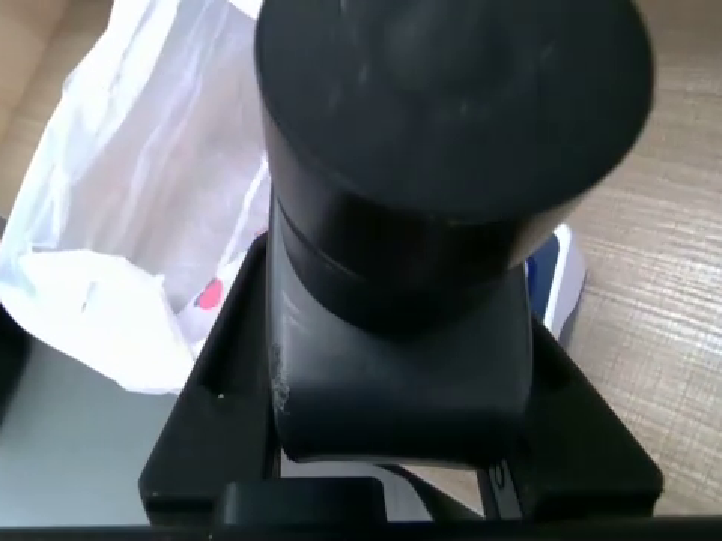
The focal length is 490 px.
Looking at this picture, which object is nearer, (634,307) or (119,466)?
(634,307)

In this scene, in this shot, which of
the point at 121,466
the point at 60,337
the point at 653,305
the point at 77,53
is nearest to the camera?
the point at 653,305

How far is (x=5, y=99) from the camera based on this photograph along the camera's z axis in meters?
0.658

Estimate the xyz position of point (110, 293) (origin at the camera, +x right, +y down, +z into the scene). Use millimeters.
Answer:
(-176, 16, 330)

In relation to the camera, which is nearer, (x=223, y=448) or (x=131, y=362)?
(x=223, y=448)

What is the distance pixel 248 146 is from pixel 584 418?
0.393 metres

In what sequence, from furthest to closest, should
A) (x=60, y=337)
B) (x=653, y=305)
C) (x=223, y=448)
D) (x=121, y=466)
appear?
1. (x=121, y=466)
2. (x=60, y=337)
3. (x=653, y=305)
4. (x=223, y=448)

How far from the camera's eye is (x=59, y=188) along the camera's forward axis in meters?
0.377

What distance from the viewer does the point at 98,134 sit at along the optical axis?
1.255 ft

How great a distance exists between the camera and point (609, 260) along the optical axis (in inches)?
10.93

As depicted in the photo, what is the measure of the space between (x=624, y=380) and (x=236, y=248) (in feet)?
0.917

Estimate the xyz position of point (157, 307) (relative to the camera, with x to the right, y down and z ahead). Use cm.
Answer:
(-14.0, 2.5, 32.5)

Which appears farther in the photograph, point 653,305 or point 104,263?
point 104,263

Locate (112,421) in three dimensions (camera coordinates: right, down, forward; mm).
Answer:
(-750, 456, 1411)

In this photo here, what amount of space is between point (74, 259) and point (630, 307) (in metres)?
0.369

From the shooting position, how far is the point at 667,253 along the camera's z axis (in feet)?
0.876

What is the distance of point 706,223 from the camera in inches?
10.37

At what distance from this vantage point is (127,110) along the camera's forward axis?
386 mm

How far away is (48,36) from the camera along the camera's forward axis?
0.675m

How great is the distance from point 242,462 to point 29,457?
1.944 m

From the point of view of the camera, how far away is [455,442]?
73 mm

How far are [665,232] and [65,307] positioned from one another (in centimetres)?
38.7

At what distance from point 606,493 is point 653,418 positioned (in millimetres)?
210
